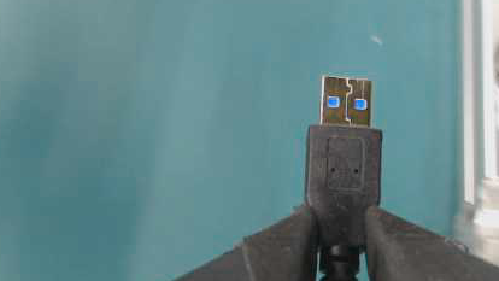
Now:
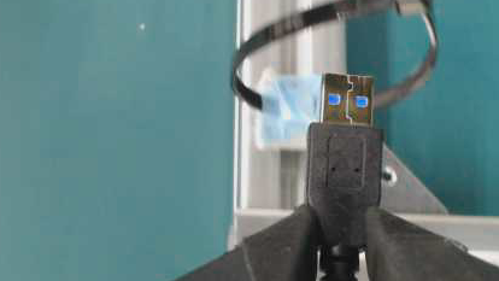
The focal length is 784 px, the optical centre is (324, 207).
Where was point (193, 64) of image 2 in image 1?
[420, 67]
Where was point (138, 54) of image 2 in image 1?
[372, 58]
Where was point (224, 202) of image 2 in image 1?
[453, 187]
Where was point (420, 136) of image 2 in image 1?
out of view
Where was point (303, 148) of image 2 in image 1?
out of view
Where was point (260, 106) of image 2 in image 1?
out of view
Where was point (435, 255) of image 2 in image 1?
on the gripper
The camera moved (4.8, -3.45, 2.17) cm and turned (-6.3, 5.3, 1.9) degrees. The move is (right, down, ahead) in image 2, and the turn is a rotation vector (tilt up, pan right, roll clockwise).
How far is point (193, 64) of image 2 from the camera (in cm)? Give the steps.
Same point in image 1: (420, 67)
Lens distortion: small
Without the rotation = (420, 67) rotated by (6.3, -5.3, -1.9) degrees = (342, -25)
Parallax in x = 342 − 193 = 149 px
Pixels from centre = 342 − 324 = 18 px
Depth = (focal length × move right − pixels from centre × move ahead) ÷ parallax = (784 × 4.8 − 18 × 2.17) ÷ 149 = (3763.2 − 39.06) ÷ 149 = 3724.14 ÷ 149 = 25.0 cm
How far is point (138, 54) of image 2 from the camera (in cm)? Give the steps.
Same point in image 1: (372, 58)
Lens distortion: small
Without the rotation = (372, 58) rotated by (6.3, -5.3, -1.9) degrees = (293, -34)
Parallax in x = 293 − 138 = 155 px
Pixels from centre = 293 − 324 = -31 px
Depth = (focal length × move right − pixels from centre × move ahead) ÷ parallax = (784 × 4.8 − (-31) × 2.17) ÷ 155 = (3763.2 − (-67.27)) ÷ 155 = 3830.47 ÷ 155 = 24.7 cm
